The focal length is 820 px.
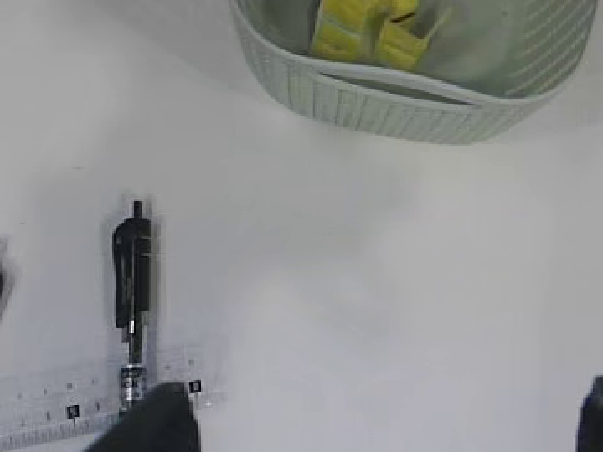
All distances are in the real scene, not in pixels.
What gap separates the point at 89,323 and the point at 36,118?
10.1cm

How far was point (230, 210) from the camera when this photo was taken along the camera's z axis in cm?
39.4

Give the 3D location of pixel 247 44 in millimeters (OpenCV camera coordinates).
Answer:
(-22, -74, 338)

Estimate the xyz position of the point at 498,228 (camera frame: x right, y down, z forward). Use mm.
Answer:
(97, 1, 397)

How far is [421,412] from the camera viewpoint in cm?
37.3

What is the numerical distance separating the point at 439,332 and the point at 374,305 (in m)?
0.033

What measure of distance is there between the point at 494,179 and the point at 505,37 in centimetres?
7.7

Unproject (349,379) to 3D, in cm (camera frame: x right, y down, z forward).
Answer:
(2.2, 7.0, 37.6)

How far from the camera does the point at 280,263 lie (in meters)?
0.388

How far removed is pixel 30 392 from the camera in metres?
0.360

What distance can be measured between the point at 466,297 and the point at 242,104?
0.472 ft

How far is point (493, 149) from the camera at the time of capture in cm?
40.8

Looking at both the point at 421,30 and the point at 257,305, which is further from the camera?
the point at 421,30

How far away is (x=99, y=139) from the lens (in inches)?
15.74

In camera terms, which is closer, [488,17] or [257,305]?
[257,305]

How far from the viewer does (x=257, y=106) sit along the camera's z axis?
1.338ft

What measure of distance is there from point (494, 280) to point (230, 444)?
0.474 ft

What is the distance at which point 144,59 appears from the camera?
16.19 inches

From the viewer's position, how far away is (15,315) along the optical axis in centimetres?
37.7

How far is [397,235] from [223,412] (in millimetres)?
115

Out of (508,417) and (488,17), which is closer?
(508,417)
